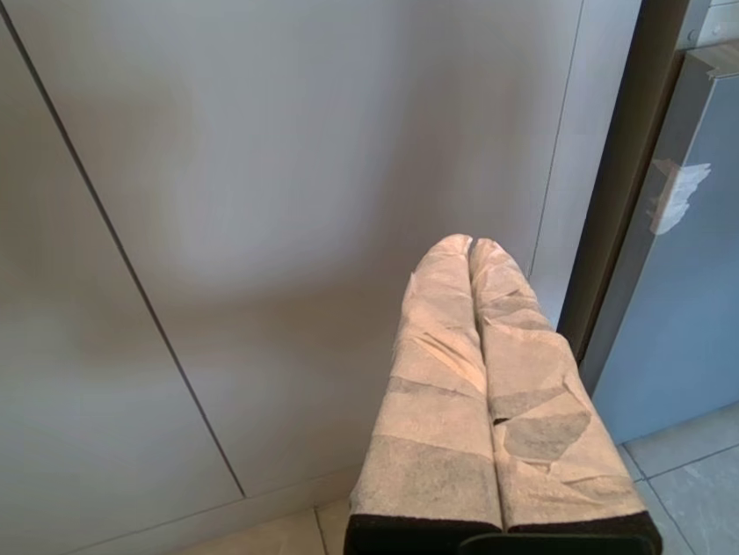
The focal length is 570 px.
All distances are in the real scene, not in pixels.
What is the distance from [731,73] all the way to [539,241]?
276 millimetres

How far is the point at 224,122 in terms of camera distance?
0.490 meters

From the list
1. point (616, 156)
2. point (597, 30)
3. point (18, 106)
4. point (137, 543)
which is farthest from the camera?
point (137, 543)

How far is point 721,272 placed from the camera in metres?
0.745

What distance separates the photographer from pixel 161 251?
55.8 cm

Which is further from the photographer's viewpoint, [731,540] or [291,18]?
[731,540]

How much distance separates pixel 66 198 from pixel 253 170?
0.497 ft

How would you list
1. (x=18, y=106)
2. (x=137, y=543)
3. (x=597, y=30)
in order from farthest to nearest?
(x=137, y=543) → (x=597, y=30) → (x=18, y=106)

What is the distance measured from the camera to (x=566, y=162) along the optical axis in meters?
0.639

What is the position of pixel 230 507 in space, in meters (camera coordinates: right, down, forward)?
(-0.223, 0.366, 0.935)

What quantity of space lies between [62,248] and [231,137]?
0.178 m

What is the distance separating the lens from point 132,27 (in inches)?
16.65

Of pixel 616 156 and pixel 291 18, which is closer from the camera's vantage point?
pixel 291 18

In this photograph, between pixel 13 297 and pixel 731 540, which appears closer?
pixel 13 297

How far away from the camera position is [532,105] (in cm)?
56.9

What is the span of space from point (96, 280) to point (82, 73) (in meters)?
0.199

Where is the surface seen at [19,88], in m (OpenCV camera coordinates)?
(-0.246, -0.133, 0.429)

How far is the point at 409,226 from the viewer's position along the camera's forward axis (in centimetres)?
63.2

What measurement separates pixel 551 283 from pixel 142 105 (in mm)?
552

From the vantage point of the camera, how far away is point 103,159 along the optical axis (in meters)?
0.482

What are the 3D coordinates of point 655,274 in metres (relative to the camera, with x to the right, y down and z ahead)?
(0.360, -0.004, 0.705)

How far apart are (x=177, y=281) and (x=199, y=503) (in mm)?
466

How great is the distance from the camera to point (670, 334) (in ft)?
2.702
